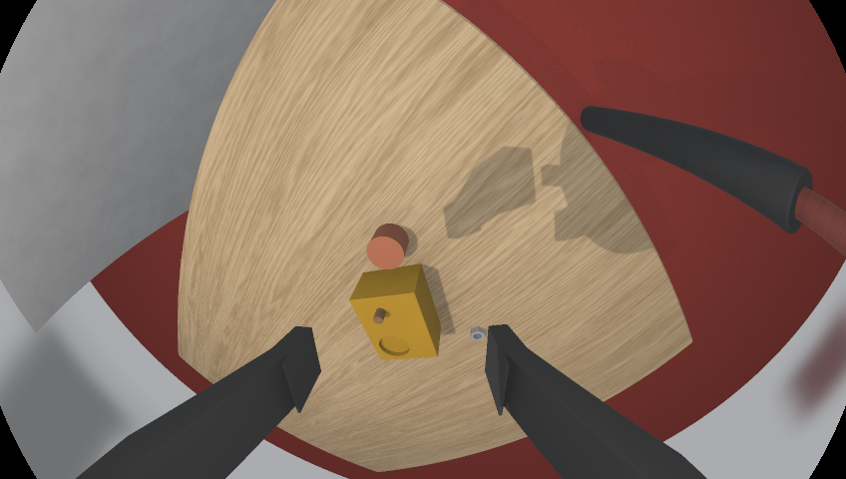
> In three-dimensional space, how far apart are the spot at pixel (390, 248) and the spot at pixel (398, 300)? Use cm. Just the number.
3.8
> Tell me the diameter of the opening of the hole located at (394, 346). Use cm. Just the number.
2.6
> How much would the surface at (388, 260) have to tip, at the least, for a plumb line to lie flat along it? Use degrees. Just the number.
90
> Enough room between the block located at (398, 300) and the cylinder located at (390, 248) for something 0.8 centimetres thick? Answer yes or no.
Yes
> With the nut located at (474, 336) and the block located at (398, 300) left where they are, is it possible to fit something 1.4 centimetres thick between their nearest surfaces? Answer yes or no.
Yes
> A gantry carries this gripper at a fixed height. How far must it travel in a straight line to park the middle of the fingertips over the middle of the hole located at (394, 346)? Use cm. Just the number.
10.9
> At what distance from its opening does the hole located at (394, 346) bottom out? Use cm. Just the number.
0.4
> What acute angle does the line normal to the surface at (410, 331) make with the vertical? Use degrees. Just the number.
0
